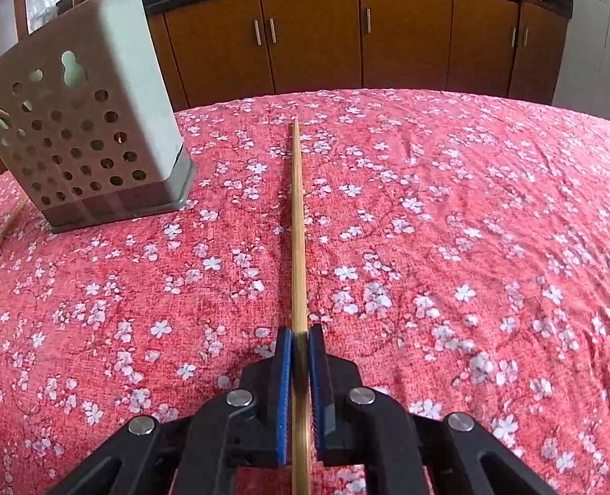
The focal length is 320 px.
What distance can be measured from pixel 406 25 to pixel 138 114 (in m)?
1.34

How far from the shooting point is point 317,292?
0.15m

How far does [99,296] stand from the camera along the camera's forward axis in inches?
6.04

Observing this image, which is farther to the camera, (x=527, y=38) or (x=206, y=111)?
(x=527, y=38)

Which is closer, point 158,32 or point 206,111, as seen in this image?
point 206,111

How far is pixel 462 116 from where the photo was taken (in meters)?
0.26

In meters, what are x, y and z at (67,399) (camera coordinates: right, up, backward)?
(-0.120, -0.076, -0.113)

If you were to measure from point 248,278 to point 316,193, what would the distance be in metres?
0.07

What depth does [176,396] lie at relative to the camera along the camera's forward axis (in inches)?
4.60

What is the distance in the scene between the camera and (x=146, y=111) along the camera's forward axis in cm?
15.2

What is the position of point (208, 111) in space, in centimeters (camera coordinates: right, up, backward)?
(-9.8, 13.9, -29.4)

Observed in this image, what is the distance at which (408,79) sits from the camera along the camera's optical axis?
124.1cm

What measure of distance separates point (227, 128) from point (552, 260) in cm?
26.8

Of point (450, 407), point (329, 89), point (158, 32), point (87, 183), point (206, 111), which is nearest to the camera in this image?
point (450, 407)

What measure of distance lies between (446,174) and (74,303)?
25.4 centimetres

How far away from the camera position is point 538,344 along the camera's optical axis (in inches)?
4.54

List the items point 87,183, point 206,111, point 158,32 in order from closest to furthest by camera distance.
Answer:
point 87,183 < point 206,111 < point 158,32

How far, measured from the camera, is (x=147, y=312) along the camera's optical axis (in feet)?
0.48

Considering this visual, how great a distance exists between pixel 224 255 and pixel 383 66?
4.420ft

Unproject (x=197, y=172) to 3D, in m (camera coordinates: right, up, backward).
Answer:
(-0.080, 0.057, -0.224)

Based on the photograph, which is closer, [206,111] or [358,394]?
[358,394]

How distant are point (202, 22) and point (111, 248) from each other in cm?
120.7

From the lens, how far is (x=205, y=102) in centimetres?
123.6
